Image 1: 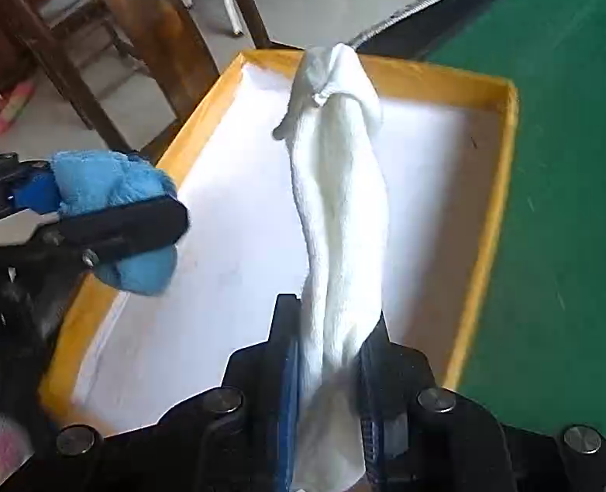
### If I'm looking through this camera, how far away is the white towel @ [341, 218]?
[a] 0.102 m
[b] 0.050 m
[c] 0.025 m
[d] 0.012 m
[a]

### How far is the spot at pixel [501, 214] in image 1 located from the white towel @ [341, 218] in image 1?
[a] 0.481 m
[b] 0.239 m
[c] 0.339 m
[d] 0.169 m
[b]

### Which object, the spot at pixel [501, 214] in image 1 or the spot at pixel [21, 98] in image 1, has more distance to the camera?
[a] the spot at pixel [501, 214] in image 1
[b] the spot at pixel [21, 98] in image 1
[b]

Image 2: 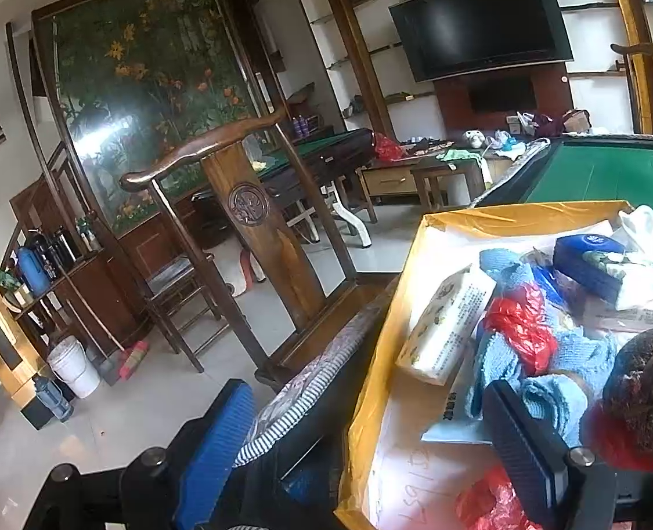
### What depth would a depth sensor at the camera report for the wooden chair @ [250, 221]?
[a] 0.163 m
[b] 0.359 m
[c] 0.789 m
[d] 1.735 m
[c]

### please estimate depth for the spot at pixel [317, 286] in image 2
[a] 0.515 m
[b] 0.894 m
[b]

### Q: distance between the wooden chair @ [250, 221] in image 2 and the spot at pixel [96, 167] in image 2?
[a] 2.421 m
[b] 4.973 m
[a]

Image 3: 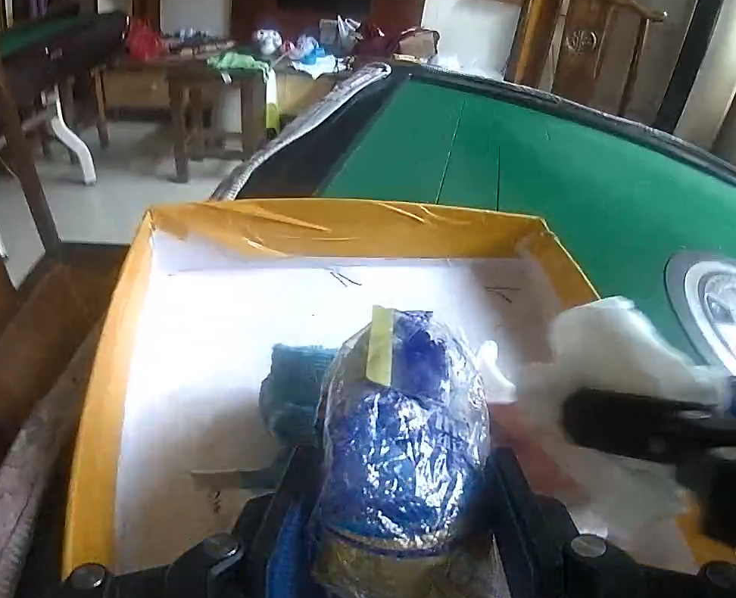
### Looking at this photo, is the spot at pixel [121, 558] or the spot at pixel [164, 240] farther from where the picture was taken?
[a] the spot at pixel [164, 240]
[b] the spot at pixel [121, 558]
[a]

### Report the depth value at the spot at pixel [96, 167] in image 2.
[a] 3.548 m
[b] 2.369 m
[b]

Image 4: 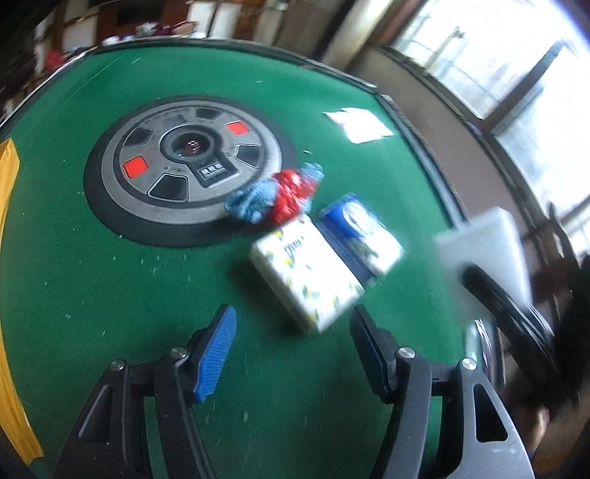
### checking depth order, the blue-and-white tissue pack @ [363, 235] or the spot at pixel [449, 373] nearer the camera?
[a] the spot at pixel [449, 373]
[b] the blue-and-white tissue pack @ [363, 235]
[a]

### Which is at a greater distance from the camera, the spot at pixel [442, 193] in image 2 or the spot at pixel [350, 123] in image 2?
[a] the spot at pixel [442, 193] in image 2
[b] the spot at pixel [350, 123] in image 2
[b]

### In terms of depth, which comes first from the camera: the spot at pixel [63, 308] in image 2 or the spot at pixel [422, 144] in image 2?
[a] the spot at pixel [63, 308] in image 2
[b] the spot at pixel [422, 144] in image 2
[a]

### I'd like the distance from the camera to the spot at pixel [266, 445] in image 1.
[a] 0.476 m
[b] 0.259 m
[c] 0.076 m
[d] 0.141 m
[c]

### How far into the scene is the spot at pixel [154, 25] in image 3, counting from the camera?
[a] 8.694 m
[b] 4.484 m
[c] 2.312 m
[c]

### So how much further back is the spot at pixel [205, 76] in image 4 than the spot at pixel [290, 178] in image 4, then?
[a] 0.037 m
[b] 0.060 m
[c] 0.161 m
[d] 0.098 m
[d]

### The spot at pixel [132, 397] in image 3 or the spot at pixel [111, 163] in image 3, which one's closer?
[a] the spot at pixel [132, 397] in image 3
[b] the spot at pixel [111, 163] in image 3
[a]

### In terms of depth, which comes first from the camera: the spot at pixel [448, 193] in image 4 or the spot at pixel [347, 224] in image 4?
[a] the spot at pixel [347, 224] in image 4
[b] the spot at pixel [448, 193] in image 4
[a]

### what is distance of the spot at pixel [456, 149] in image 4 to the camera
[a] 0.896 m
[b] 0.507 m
[a]

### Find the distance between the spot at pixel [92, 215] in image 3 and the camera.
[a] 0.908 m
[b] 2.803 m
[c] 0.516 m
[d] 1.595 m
[d]

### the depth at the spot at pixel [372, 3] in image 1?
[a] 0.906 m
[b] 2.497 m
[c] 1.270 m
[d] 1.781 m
[d]

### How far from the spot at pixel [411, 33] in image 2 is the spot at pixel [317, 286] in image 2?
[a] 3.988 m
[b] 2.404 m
[b]

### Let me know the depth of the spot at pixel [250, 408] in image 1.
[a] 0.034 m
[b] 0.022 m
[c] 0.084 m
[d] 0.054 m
[c]

